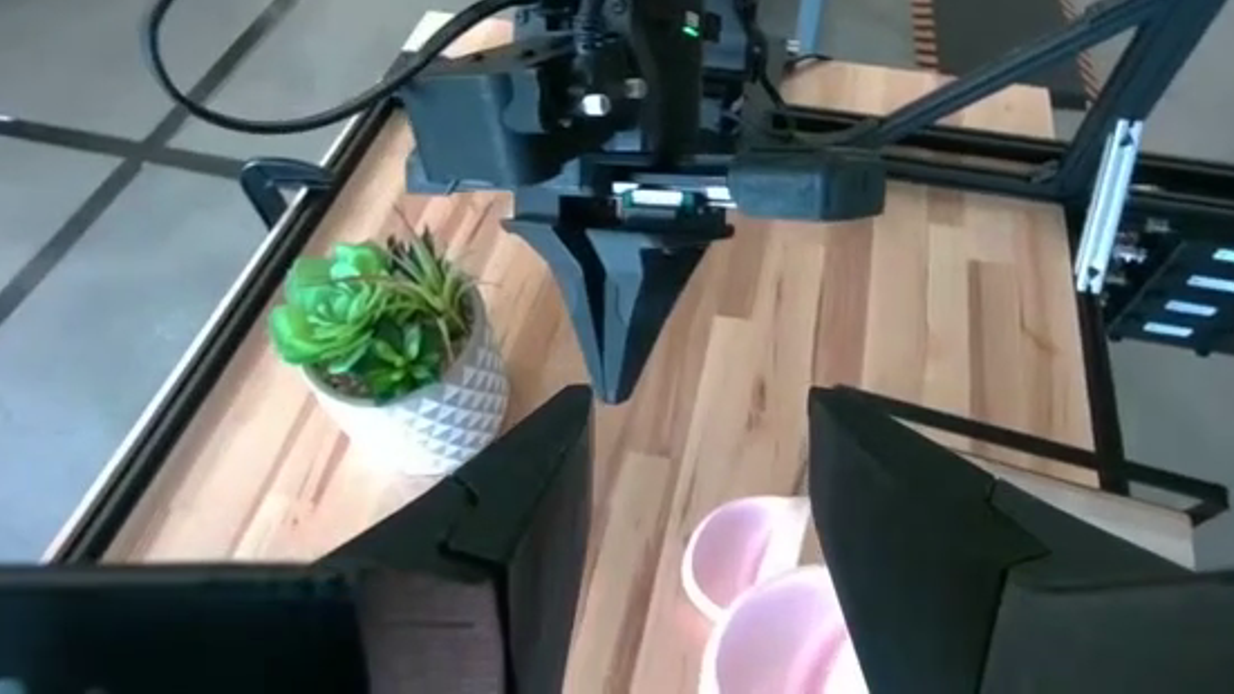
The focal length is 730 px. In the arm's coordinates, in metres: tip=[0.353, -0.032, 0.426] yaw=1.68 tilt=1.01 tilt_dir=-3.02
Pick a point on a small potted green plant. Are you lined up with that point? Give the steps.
Small potted green plant: at (384, 336)
Going straight down, the gripper lands: below the image
Error right in the image ≈ -0.191 m
Error up in the image ≈ 0.220 m
Image right, in the arm's axes = (cos(yaw), sin(yaw)) = (cos(1.68), sin(1.68)) = (-0.109, 0.994)
Image up, in the arm's axes = (-sin(yaw), cos(yaw)) = (-0.994, -0.109)
Move = error right × image right + error up × image up = -0.191 × (-0.109, 0.994) + 0.220 × (-0.994, -0.109) = (-0.198, -0.214) m
New position = tip + move = (0.353, -0.032) + (-0.198, -0.214) = (0.155, -0.246) m
Length of the move = √((-0.198)² + (-0.214)²) = 0.292 m
Lined up (within 0.02 m)? 0.292 ≥ 0.02, so no
